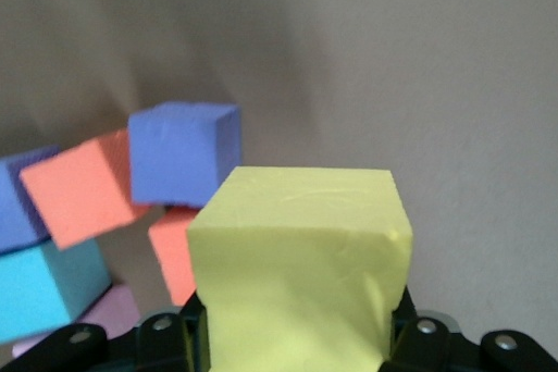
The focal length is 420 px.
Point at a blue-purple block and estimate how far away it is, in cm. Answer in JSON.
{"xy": [183, 144], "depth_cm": 27.0}
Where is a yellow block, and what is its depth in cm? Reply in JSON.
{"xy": [301, 250], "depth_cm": 12.2}
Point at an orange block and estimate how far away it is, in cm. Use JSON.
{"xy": [79, 189], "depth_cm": 28.0}
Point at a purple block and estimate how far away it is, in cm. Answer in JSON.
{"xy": [115, 312], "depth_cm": 33.5}
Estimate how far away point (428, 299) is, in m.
0.347
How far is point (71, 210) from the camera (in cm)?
28.4
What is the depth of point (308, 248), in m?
0.122
